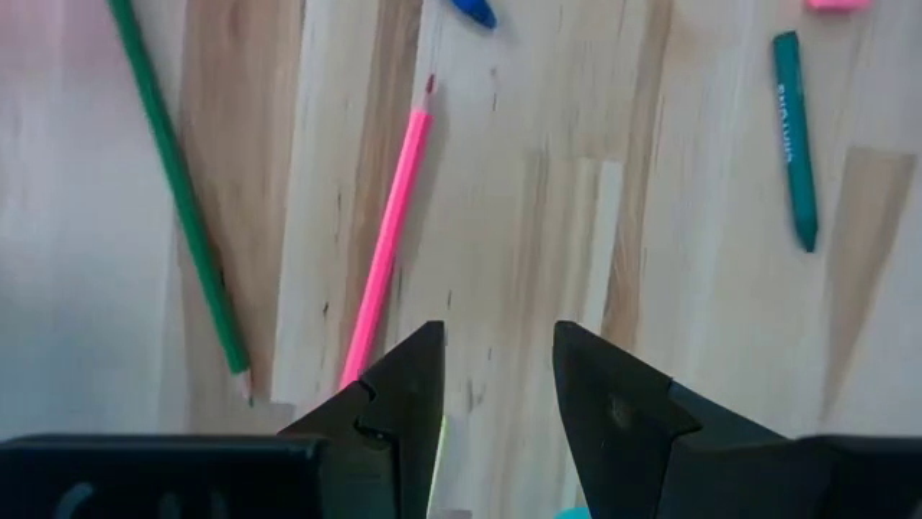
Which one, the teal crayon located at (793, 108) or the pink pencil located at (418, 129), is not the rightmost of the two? the pink pencil
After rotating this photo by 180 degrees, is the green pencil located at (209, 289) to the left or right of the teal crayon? right
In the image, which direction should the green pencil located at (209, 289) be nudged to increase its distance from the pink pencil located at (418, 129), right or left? left
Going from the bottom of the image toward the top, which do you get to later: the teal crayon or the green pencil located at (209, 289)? the teal crayon
